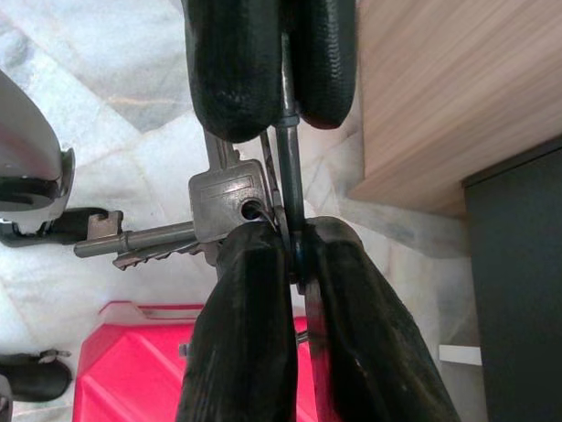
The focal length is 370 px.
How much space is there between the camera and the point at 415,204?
0.927 m

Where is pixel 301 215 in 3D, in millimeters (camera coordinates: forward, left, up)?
(92, -5, -1)

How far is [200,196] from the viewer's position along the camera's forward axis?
122 millimetres

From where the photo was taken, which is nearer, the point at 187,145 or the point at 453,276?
the point at 187,145

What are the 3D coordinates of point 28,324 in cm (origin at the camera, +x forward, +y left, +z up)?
(62.7, 43.0, -19.3)

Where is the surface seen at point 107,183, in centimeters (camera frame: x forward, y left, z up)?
(73.3, 34.6, 5.5)

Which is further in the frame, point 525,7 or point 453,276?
point 453,276

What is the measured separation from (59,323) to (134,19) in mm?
678

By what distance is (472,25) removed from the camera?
583 mm

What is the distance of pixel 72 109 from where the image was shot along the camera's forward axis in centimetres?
75.3

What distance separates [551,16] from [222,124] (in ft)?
1.878

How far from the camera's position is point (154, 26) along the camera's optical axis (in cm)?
86.8

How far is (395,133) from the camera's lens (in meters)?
0.762

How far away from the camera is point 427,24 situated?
27.72 inches

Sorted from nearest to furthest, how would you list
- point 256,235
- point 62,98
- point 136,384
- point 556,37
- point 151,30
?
point 256,235 → point 136,384 → point 556,37 → point 62,98 → point 151,30

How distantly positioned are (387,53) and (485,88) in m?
0.349

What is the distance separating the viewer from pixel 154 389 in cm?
31.8

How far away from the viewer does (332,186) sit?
0.916 metres

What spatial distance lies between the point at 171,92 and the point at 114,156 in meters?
0.197

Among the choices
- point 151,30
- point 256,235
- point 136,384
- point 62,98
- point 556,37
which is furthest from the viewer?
point 151,30

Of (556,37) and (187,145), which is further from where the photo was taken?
(187,145)

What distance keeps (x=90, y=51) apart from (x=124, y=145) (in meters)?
0.231

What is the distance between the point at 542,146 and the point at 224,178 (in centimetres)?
68.4
